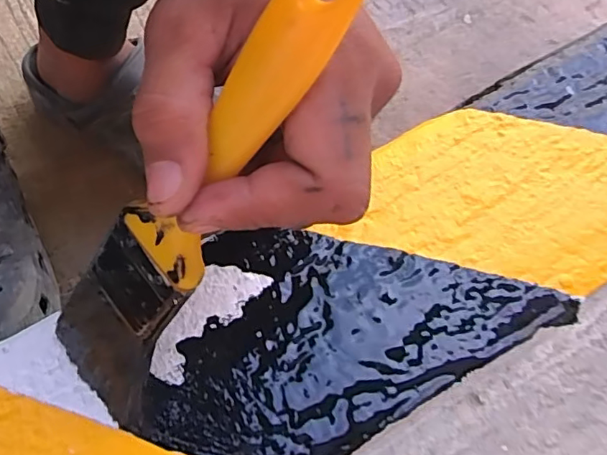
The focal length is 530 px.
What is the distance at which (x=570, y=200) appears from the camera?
280 mm

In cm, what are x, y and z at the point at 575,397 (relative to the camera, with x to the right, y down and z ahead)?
(9.9, 6.2, 24.0)

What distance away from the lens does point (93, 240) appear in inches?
17.49

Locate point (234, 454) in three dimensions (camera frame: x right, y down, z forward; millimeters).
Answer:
(-28, 82, 210)

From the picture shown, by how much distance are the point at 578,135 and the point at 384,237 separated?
12.0 cm

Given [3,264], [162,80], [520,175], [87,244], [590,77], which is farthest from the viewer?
[87,244]

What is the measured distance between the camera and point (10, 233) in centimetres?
37.8

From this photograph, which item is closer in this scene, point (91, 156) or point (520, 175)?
point (520, 175)

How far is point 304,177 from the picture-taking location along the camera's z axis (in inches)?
5.62

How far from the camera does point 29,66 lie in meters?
0.448

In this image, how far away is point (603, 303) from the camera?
0.867ft

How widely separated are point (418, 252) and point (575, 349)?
0.221 ft

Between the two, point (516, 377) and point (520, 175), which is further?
point (520, 175)

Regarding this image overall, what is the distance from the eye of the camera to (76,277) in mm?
433

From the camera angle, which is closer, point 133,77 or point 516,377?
point 516,377

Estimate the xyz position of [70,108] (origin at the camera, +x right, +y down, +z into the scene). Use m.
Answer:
(-0.205, -0.104, 0.430)

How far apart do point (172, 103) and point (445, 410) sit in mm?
164

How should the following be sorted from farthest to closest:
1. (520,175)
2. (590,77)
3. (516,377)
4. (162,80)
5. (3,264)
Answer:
(3,264), (590,77), (520,175), (516,377), (162,80)

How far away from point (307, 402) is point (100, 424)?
0.263 ft

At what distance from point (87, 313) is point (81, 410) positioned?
0.040 meters

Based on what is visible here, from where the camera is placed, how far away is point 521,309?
0.831 feet

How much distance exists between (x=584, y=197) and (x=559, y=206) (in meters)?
0.013

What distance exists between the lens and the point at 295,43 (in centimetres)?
13.3
